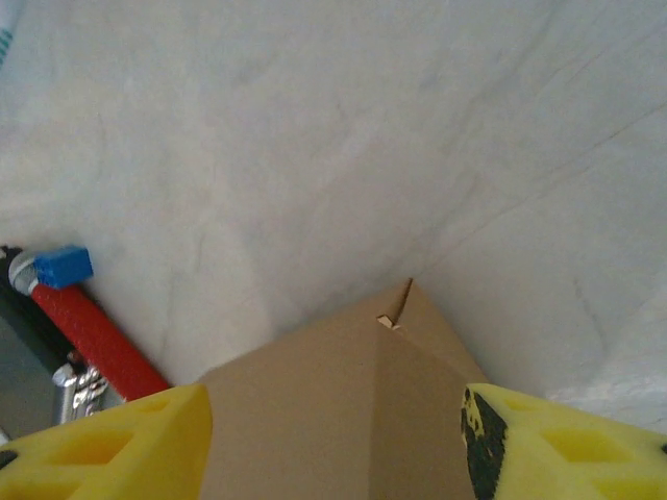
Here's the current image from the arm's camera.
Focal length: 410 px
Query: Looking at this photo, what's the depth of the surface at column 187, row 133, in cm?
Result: Approximately 30.2 centimeters.
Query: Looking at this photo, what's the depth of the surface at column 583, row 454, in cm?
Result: Approximately 7.1 centimeters.
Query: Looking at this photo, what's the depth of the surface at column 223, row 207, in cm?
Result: Approximately 30.7 centimeters.
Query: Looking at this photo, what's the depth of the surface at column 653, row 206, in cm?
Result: Approximately 17.3 centimeters.
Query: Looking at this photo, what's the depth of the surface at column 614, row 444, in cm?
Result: Approximately 6.5 centimeters.
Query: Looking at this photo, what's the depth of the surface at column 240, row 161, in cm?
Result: Approximately 28.4 centimeters.
